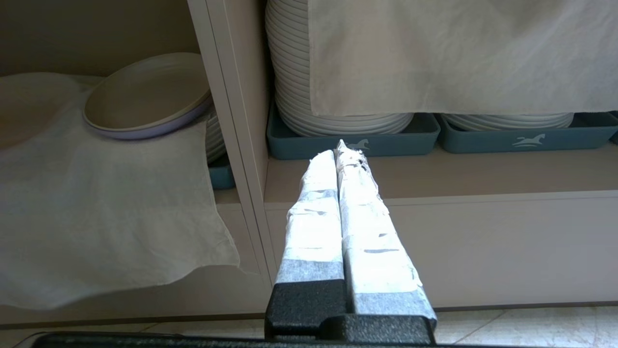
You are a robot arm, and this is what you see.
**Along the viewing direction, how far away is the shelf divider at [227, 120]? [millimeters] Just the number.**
328

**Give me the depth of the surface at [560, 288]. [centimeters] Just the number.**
59.2

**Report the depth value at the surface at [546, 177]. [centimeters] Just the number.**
43.6

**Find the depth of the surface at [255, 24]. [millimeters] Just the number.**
380

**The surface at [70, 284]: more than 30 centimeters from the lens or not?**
Yes

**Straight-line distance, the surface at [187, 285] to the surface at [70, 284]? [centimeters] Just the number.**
17.6

